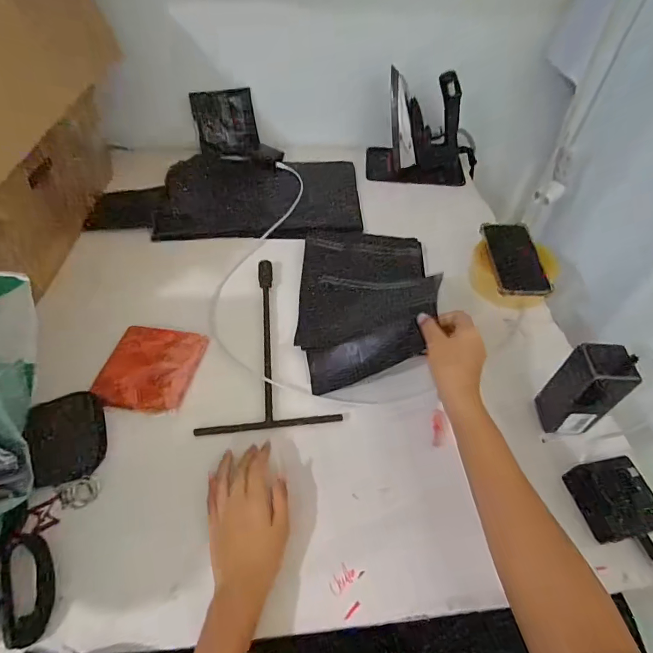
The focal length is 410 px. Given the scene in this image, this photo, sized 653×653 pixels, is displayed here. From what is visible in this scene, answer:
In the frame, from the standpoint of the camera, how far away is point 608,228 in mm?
920

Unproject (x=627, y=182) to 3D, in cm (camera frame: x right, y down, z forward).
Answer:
(62.2, -29.8, 84.0)

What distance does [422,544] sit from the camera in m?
0.438

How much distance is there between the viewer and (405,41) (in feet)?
2.896

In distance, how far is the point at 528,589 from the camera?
1.077 feet

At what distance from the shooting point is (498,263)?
2.161ft

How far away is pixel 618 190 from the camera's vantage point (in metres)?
0.864

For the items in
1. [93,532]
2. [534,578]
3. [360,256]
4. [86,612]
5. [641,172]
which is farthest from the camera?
[641,172]

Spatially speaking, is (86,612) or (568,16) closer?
(86,612)

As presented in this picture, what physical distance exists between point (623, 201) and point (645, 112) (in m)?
0.176

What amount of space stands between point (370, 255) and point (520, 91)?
1.882ft

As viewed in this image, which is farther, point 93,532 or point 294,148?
point 294,148

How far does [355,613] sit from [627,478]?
1.063ft

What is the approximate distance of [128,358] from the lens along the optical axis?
56.1 centimetres

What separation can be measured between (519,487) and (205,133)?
2.954 ft

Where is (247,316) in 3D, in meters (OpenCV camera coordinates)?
(-0.119, -0.016, 0.626)

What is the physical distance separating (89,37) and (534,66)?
871 millimetres

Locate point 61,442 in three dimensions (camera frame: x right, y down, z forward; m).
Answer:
(-0.296, 0.129, 0.470)

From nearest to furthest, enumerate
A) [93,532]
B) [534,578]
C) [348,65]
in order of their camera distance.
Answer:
[534,578], [93,532], [348,65]

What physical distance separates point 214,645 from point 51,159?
682mm

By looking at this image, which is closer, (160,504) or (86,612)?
(86,612)

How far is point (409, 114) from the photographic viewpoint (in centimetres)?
82.3

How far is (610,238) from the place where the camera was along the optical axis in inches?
36.33
